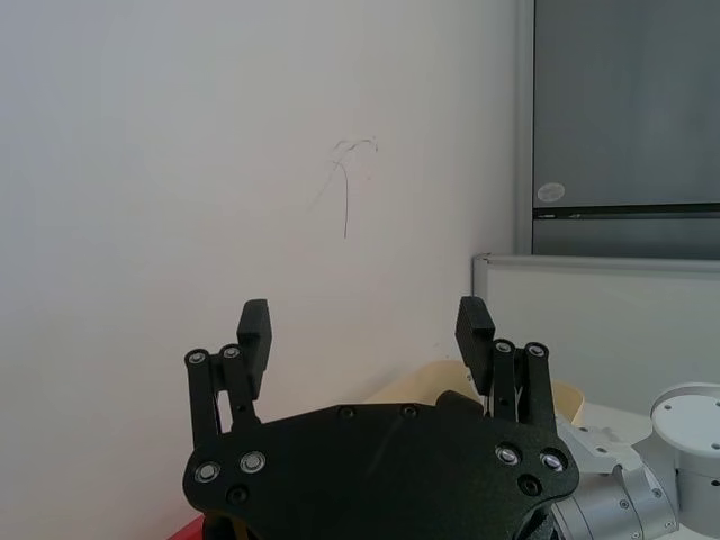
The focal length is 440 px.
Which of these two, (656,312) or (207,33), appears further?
(656,312)

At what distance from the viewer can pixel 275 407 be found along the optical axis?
1.820 feet

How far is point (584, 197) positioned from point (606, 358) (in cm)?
53.2

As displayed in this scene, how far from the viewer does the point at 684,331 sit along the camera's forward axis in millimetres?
838

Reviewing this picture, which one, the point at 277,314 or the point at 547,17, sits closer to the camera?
the point at 277,314

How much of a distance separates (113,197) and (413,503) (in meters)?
0.378

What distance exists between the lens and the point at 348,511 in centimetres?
10.3

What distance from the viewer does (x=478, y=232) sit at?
1.071 metres

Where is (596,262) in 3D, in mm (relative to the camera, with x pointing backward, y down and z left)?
(-913, -19, -493)

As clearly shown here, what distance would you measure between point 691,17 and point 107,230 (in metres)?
1.363

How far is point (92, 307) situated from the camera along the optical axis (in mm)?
371

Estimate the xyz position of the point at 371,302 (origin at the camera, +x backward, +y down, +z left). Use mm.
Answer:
(-725, 49, -21)

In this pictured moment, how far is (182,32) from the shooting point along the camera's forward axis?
1.404 ft

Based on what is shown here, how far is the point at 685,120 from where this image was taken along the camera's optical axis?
1104 millimetres

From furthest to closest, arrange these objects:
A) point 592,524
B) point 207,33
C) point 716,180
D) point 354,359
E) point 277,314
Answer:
point 716,180 → point 354,359 → point 277,314 → point 207,33 → point 592,524

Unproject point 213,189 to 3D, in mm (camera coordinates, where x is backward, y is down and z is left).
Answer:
(-466, -87, 154)

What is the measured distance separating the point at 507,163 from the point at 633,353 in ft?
1.917

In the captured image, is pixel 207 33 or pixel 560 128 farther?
pixel 560 128

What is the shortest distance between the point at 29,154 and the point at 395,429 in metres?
0.359

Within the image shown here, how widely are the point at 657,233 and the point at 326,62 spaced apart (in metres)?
1.023

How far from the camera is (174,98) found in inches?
16.74

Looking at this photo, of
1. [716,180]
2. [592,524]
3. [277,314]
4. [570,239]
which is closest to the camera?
[592,524]

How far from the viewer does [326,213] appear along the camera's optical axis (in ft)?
2.039
